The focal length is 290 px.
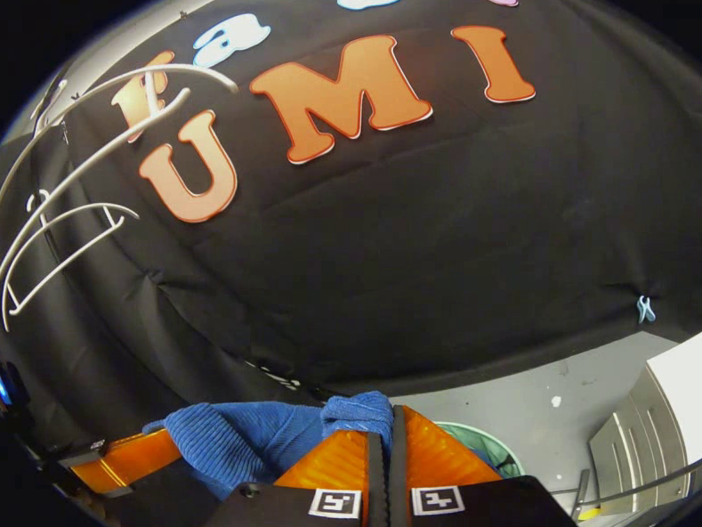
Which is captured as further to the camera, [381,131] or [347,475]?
[381,131]

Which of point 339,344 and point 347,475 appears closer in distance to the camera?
point 347,475

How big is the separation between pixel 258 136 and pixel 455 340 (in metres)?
1.01

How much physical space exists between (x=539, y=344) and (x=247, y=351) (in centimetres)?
120.2

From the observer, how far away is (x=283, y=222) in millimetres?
766

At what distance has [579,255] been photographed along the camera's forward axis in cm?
77.3

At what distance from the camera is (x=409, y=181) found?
0.70 meters

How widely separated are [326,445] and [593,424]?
1262mm

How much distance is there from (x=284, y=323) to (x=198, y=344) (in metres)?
0.34

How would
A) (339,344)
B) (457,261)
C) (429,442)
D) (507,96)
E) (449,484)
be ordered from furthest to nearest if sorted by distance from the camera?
(339,344), (457,261), (507,96), (429,442), (449,484)

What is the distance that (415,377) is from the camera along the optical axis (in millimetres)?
1113

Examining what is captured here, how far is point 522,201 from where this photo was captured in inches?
27.80

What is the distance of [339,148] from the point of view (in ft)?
2.19

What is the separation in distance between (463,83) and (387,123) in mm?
245

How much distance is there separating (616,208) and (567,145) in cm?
34.5

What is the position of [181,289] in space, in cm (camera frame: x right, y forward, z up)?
(-55.8, 81.4, -8.2)

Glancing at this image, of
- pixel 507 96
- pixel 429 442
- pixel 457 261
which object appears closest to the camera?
pixel 429 442

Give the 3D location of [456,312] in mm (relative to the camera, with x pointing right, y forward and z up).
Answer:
(363, 920, -186)

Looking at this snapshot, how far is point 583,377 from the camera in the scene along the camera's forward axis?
0.87m

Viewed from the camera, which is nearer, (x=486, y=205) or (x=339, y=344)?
(x=486, y=205)

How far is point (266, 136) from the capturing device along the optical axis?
2.124 feet

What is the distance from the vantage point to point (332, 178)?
70.7 cm

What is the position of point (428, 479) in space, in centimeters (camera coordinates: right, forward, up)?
(2.4, 6.6, -8.1)
